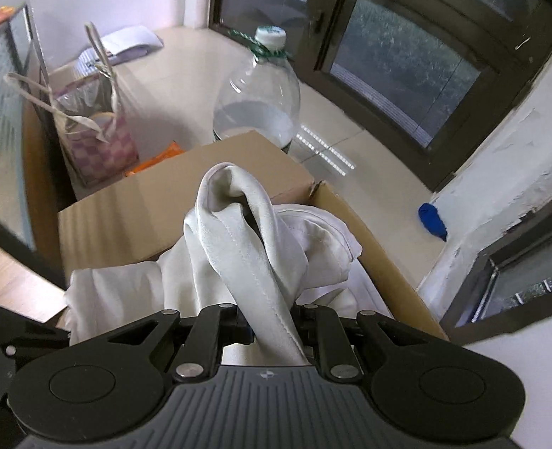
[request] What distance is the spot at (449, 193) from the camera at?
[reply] In camera coordinates, the spot at (449, 193) has a depth of 62.4 cm.
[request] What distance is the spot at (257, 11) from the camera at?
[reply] In camera coordinates, the spot at (257, 11) has a depth of 92.3 cm.
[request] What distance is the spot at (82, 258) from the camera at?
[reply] In camera coordinates, the spot at (82, 258) has a depth of 22.8 cm.
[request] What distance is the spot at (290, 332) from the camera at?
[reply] In camera coordinates, the spot at (290, 332) has a depth of 8.9 cm.
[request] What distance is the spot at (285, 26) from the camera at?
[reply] In camera coordinates, the spot at (285, 26) has a depth of 86.5 cm.
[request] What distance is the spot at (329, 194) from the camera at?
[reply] In camera coordinates, the spot at (329, 194) has a depth of 32.4 cm.
